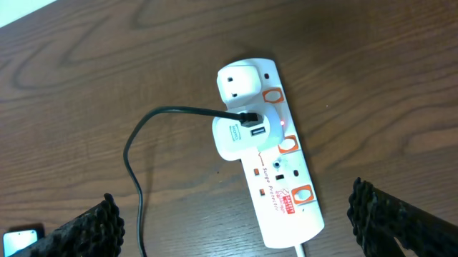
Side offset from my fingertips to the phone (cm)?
left 32.1
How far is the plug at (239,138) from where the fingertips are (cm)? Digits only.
13.7
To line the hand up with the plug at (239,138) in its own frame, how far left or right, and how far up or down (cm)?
right 1.1, down 3.4
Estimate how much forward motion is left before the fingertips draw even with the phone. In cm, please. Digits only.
17.6
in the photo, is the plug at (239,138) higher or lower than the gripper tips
higher
